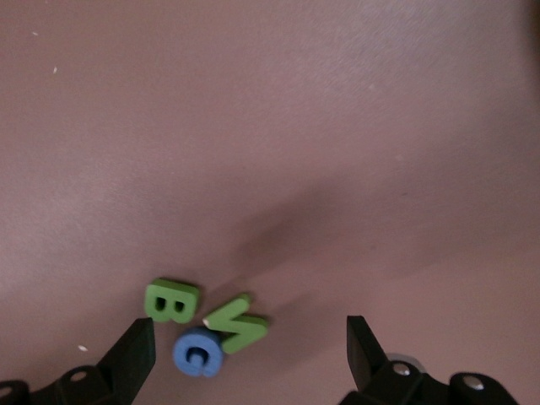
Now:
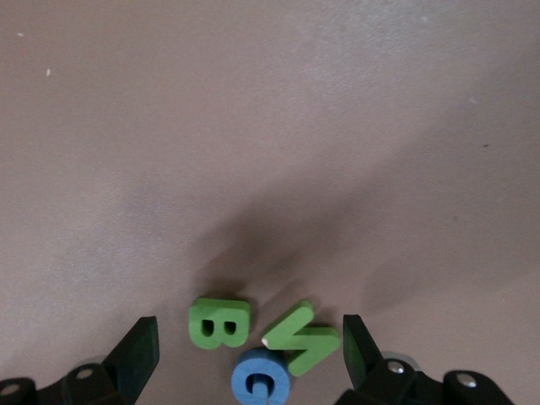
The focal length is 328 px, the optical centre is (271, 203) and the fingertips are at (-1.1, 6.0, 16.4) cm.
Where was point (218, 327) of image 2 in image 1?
[169, 305]
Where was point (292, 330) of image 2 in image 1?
[229, 316]
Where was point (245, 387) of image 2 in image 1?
[184, 357]
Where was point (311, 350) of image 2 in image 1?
[243, 334]
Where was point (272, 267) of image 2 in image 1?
[222, 263]
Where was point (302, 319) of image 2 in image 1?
[239, 308]
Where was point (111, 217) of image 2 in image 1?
[92, 200]
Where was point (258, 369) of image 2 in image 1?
[197, 344]
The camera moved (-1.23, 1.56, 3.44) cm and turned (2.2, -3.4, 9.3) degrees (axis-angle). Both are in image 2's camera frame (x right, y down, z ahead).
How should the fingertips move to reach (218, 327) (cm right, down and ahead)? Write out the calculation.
In image 1: (169, 305)
Lens distortion: small
Corrected for the turn = (169, 305) rotated by (-2.2, 3.4, -9.3) degrees = (207, 331)
Disparity in x = 207 - 218 = -11 px
Pixels from centre = 207 - 271 = -64 px
Depth = (focal length · move right - pixels from centre · move ahead) / disparity = (328 · (-1.23) - (-64) · 3.44) / (-11) = (-403.44 - (-220.16)) / (-11) = -183.28 / (-11) = 16.7 cm
Right of the camera = (x - centre x) · depth / focal length = (218 - 271) · 16.7 / 328 = -2.7 cm
Down from the camera = (y - centre y) · depth / focal length = (327 - 203) · 16.7 / 328 = 6.3 cm
Offset = (right, down, depth) - fingertips = (-2.7, 6.3, 16.7) - (-1.1, 6.0, 16.4) = (-1.6, 0.3, 0.3) cm
If I closed now, would that point be between the fingertips? yes
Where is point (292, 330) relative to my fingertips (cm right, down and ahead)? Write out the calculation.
In image 1: (229, 316)
Lens distortion: small
Corrected for the turn = (229, 316) rotated by (-2.2, 3.4, -9.3) degrees = (268, 334)
Disparity in x = 268 - 292 = -24 px
Pixels from centre = 268 - 271 = -3 px
Depth = (focal length · move right - pixels from centre · move ahead) / disparity = (328 · (-1.23) - (-3) · 3.44) / (-24) = (-403.44 - (-10.32)) / (-24) = -393.12 / (-24) = 16.4 cm
Right of the camera = (x - centre x) · depth / focal length = (292 - 271) · 16.4 / 328 = 1.0 cm
Down from the camera = (y - centre y) · depth / focal length = (330 - 203) · 16.4 / 328 = 6.3 cm
Offset = (right, down, depth) - fingertips = (1.0, 6.3, 16.4) - (-1.1, 6.0, 16.4) = (2.1, 0.3, 0.0) cm
If I closed now, would that point be between the fingertips? maybe
